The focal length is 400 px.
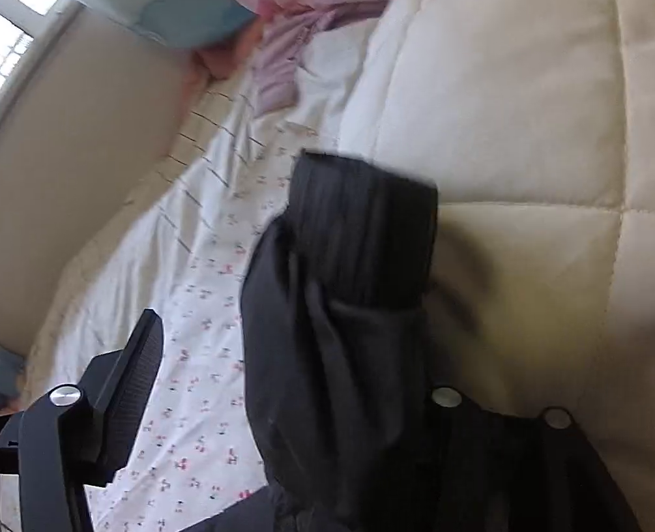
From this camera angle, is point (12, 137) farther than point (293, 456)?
Yes

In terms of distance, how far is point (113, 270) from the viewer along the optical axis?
1.885ft

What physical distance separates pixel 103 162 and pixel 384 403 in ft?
3.028

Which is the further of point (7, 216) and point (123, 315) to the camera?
point (7, 216)

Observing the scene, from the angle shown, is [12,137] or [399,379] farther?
[12,137]

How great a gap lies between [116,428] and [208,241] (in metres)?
0.389

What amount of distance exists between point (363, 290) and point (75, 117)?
91.1 cm

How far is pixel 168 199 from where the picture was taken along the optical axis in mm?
533

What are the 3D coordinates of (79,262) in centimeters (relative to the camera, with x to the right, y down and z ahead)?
(-53.2, 0.4, 75.5)

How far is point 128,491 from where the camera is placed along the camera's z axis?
33.3cm

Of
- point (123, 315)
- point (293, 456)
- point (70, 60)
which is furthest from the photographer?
point (70, 60)

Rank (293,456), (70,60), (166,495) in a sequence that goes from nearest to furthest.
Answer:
(293,456), (166,495), (70,60)

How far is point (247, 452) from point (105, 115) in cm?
81.0

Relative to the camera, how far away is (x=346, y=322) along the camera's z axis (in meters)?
0.090

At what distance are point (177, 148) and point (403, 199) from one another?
29.64 inches

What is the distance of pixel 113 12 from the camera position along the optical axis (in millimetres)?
597

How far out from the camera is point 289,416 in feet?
0.261

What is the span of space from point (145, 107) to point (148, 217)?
15.56 inches

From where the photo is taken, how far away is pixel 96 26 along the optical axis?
0.660 m

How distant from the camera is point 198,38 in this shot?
25.40 inches

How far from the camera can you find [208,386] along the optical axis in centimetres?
33.3

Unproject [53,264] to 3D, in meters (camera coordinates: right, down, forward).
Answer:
(-0.658, 0.013, 0.816)

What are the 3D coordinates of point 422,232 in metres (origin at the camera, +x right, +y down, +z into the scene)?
(0.022, -0.007, 0.090)
